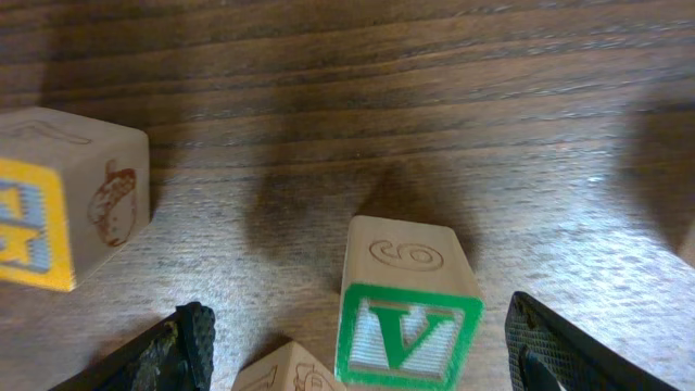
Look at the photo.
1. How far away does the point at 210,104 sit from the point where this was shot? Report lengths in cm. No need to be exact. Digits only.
10
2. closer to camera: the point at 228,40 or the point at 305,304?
point at 228,40
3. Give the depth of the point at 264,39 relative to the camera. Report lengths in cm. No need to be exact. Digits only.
9
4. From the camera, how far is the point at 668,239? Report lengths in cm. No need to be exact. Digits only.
11
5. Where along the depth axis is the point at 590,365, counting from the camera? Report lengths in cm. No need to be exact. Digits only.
6
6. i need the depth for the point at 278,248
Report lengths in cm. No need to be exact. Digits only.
11
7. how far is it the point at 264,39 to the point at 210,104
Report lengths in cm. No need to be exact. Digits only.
2
